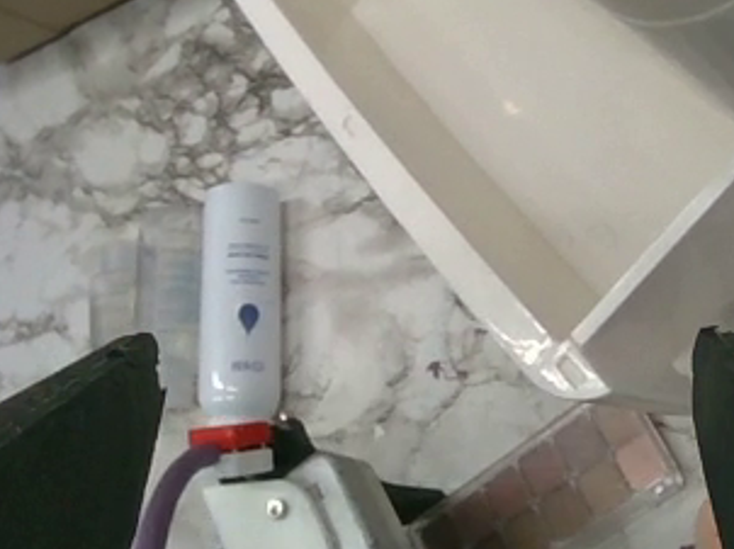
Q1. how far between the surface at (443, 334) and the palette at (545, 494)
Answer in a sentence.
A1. That's roughly 100 mm.

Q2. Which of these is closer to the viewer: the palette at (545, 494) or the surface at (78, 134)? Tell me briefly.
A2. Should be the palette at (545, 494).

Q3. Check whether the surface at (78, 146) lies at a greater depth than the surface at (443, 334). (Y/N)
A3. Y.

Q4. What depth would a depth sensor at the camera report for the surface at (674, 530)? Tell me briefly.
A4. Depth: 379 mm.

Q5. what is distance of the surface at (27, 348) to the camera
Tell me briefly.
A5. About 728 mm from the camera.

